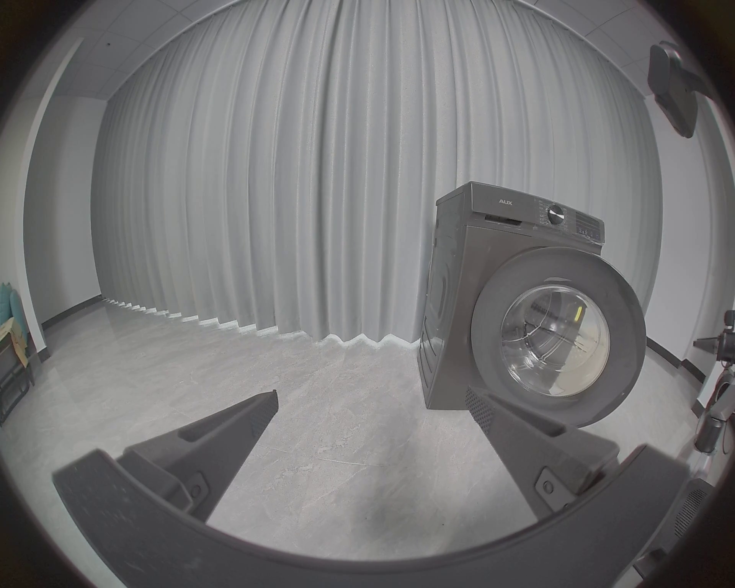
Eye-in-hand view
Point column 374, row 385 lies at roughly 87.3 cm from the camera.
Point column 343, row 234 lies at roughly 100.3 cm from the camera.
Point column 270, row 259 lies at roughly 112.2 cm from the camera.
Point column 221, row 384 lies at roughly 76.5 cm from the camera.
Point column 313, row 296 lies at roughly 110.5 cm from the camera.
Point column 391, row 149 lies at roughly 86.3 cm from the camera.
